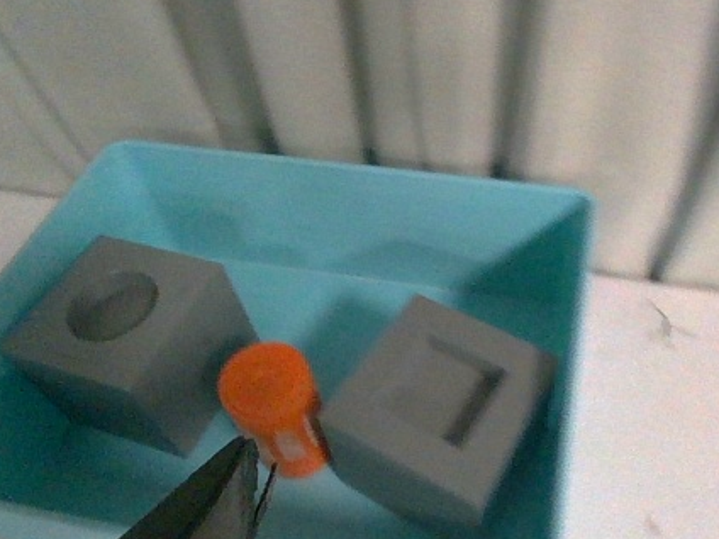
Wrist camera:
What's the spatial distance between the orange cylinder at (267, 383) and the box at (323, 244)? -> 6.0 inches
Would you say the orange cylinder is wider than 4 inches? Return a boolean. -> false
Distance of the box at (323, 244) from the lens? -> 18.5 inches
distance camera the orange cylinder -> 13.4 inches
